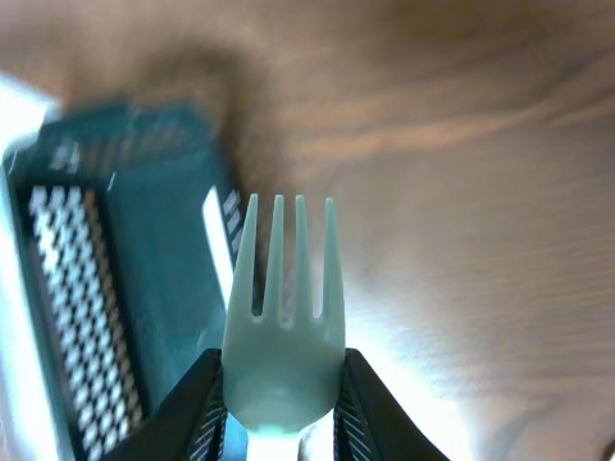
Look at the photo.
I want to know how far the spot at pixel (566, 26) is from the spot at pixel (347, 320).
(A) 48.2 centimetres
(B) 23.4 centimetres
(B) 23.4 centimetres
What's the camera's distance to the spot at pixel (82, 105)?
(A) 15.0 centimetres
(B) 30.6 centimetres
(B) 30.6 centimetres
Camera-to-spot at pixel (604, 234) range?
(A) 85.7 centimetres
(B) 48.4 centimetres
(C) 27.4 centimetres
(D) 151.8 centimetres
(C) 27.4 centimetres
